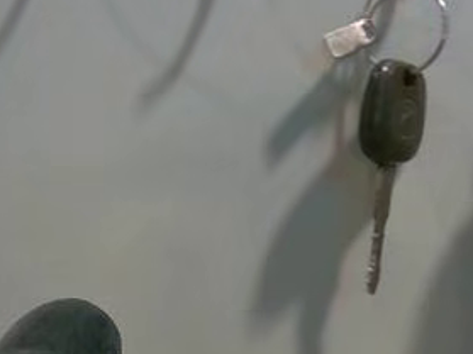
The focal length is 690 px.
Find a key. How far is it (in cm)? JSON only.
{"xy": [392, 105], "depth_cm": 21.9}
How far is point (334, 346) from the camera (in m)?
0.27
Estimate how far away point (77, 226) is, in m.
0.26
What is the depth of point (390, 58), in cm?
23.6
